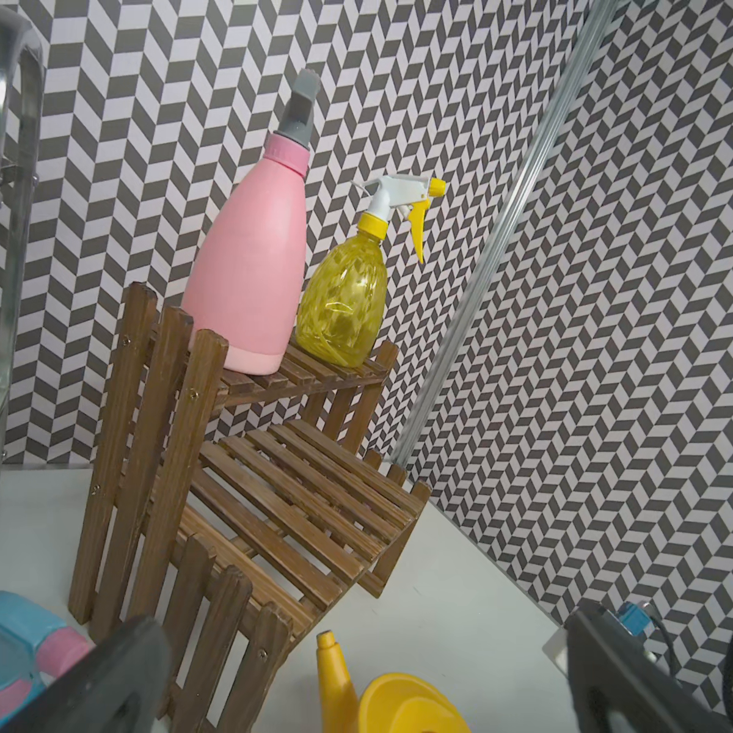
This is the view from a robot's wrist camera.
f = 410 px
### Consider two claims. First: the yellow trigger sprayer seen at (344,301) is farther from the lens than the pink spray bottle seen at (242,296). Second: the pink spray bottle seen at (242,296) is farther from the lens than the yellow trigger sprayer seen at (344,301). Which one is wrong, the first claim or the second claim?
the second claim

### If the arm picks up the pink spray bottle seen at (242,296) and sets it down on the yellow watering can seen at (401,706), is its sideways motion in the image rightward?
yes

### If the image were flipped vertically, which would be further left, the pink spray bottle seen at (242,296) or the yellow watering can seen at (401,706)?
the pink spray bottle

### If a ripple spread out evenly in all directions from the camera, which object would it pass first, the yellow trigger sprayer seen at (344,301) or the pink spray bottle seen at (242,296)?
the pink spray bottle

